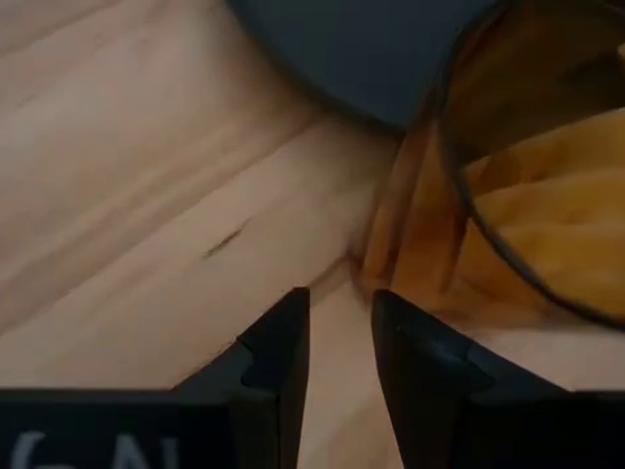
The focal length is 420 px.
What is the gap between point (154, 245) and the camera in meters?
0.18

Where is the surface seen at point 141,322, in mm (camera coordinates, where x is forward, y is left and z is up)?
(168, 69, -35)

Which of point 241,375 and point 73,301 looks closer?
point 241,375

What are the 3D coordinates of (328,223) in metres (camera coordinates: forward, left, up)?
(0.197, -0.007, 0.005)

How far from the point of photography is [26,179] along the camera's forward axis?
0.577 ft

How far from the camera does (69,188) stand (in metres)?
0.18

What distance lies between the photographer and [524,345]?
0.20 metres

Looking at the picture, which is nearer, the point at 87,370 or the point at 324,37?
the point at 87,370

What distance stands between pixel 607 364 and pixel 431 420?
0.608ft

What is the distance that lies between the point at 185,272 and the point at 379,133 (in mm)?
119

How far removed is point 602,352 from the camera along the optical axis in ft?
0.67

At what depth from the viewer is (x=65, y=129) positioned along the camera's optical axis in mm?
186

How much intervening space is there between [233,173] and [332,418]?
11.5cm

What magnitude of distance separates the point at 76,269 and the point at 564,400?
0.579 ft

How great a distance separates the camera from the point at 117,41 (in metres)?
0.20

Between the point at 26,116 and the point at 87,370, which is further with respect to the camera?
the point at 26,116

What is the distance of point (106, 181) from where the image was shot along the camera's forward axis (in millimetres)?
182

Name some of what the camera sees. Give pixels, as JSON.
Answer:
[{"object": "cup", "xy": [539, 184]}]
